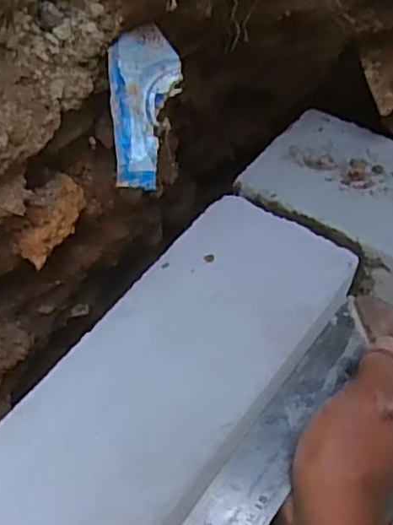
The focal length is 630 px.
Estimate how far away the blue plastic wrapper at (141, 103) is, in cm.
29.7
